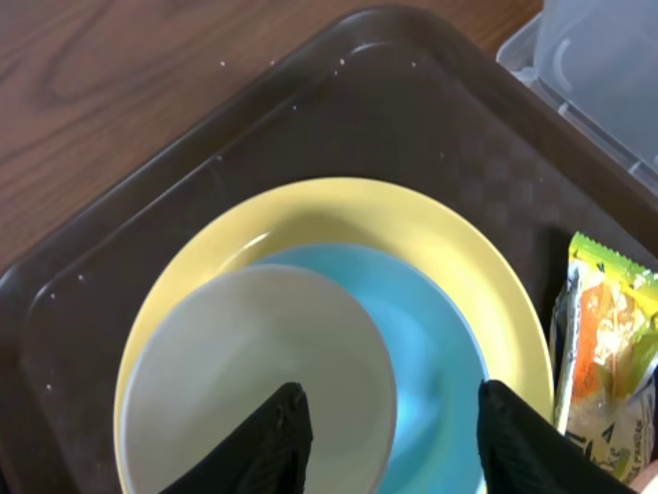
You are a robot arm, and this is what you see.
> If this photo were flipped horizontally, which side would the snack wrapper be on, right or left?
left
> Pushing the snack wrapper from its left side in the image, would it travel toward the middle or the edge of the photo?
the edge
